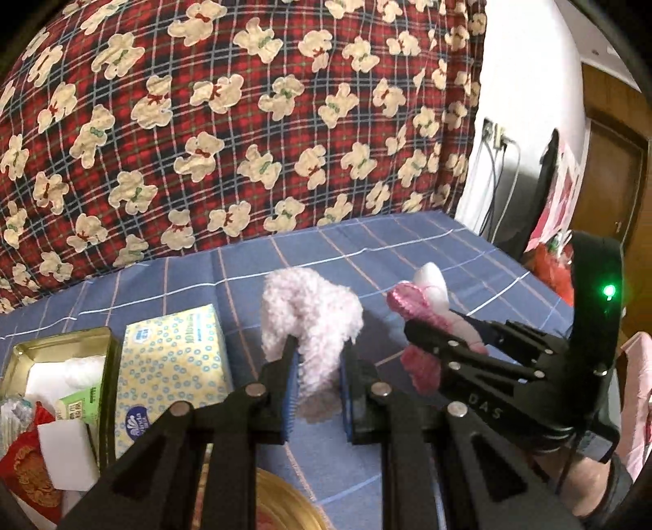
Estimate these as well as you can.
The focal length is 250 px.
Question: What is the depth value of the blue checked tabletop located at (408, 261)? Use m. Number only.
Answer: 0.381

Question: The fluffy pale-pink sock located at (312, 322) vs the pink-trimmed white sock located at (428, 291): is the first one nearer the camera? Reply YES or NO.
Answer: YES

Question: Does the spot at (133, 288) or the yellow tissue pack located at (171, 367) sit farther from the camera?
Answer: spot at (133, 288)

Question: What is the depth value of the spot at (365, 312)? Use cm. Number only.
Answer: 28.4

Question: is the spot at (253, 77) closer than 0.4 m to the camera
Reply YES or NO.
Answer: YES

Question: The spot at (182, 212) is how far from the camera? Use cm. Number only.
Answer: 32.8

